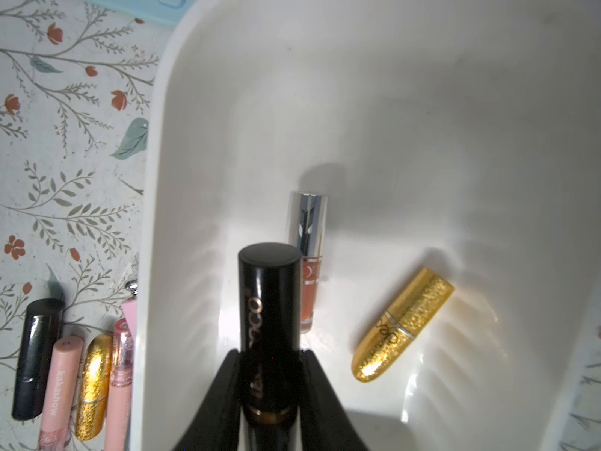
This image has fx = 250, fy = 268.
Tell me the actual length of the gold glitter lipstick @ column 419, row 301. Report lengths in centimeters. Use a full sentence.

Measured along its longest side, the gold glitter lipstick @ column 419, row 301 is about 7.3 centimeters.

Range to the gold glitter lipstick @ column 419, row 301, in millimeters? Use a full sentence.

In this image, the depth of the gold glitter lipstick @ column 419, row 301 is roughly 141 millimeters.

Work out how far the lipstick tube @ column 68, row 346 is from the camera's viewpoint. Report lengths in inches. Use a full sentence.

Relative to the camera, the lipstick tube @ column 68, row 346 sits at a depth of 7.1 inches.

